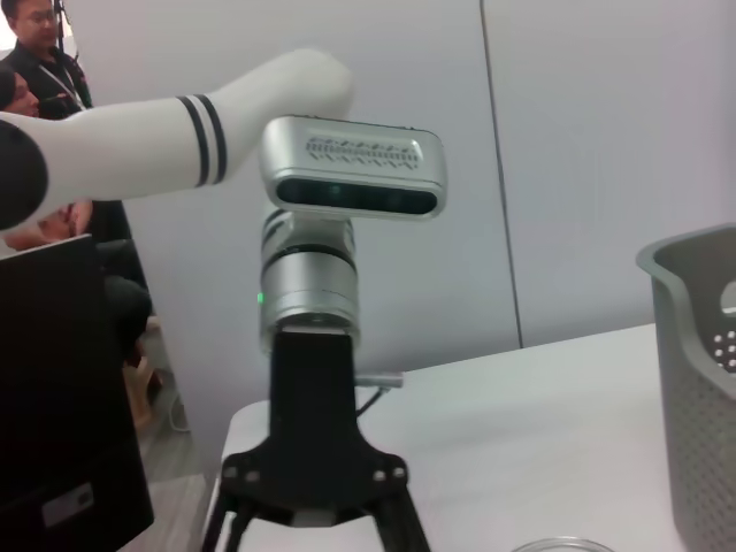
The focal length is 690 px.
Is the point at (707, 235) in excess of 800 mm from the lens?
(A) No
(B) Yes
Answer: A
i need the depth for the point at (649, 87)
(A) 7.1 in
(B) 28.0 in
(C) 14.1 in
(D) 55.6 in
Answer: B
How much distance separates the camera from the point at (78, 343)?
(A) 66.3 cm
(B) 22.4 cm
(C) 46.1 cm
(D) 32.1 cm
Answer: A
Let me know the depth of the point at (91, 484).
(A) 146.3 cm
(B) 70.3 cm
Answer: B
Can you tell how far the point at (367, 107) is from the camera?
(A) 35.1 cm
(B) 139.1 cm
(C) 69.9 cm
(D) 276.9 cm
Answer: C
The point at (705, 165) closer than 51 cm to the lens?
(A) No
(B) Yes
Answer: A
